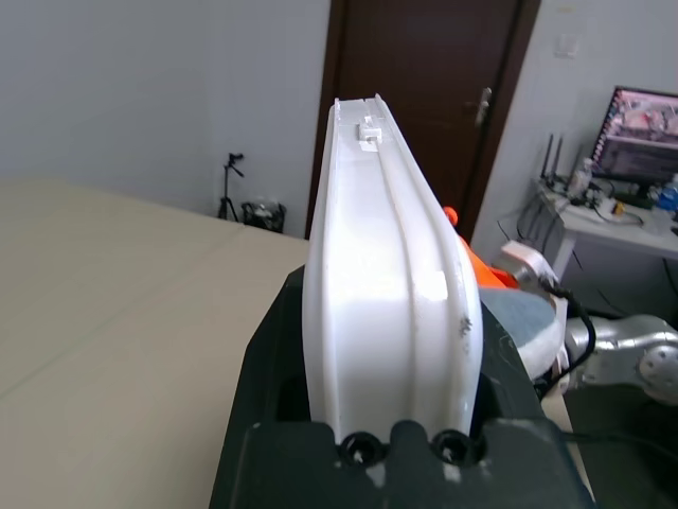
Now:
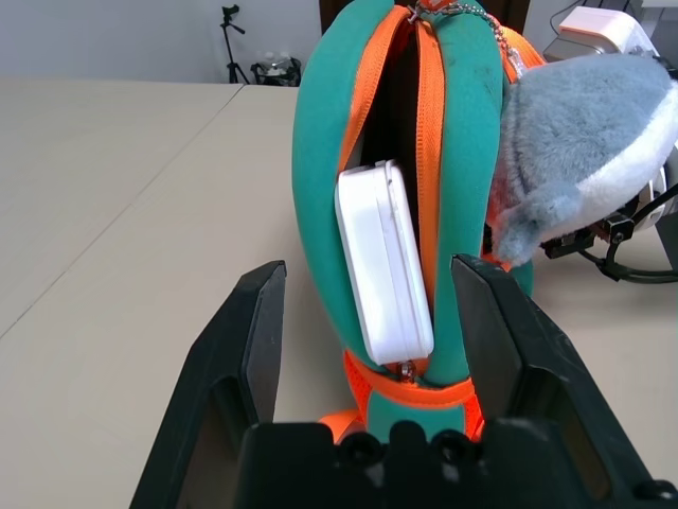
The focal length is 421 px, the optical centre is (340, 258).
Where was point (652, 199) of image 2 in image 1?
[560, 373]
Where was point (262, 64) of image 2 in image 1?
[252, 204]
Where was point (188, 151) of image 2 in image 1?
[194, 270]
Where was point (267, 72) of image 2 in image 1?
[255, 211]
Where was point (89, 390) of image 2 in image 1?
[79, 468]
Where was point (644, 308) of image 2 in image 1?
hidden
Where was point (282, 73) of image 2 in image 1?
[268, 215]
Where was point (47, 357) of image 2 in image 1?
[42, 431]
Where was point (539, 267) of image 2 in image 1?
hidden
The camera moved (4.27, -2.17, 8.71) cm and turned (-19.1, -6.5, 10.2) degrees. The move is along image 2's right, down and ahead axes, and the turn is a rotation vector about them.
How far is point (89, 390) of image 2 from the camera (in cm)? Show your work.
In image 1: (79, 468)
Lens distortion: small
Without the rotation = (79, 468) rotated by (19.1, 6.5, -10.2) degrees = (187, 338)
Shift in x = 187 − 89 = 98 px
Pixels from centre = 187 − 340 = -153 px
Depth = (focal length × move right − pixels from centre × move ahead) / shift = (421 × 4.27 − (-153) × 8.71) / 98 = (1797.67 − (-1332.63)) / 98 = 3130.3 / 98 = 31.9 cm
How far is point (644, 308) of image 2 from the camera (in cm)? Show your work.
In image 1: hidden, so can't triangulate
Depth by eye ≈ 35.9 cm
